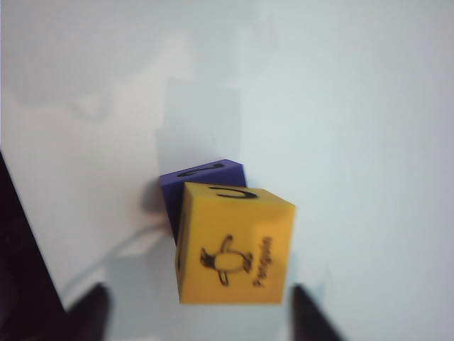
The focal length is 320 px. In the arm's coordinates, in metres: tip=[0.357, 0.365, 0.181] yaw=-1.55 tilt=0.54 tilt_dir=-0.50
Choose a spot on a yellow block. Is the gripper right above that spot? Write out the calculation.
Yellow block: pixel (235, 236)
Spot straight below the gripper: (179, 240)
Offset right in the picture ≈ 0.024 m
Offset up in the picture ≈ 0.003 m
Picture right, in the arm's axes = (cos(yaw), sin(yaw)) = (cos(-1.55), sin(-1.55)) = (0.021, -1.000)
Picture up, in the arm's axes = (-sin(yaw), cos(yaw)) = (1.000, 0.021)
Move = offset right * picture right + offset up * picture up = 0.024 * (0.021, -1.000) + 0.003 * (1.000, 0.021) = (0.004, -0.024) m
Target = tip + move = (0.357, 0.365) + (0.004, -0.024) = (0.361, 0.341) m
Length of the move = sqrt(0.004^2 + (-0.024)^2) = 0.024 m
Lined up (within 0.02 m)? 0.024 >= 0.02, so no
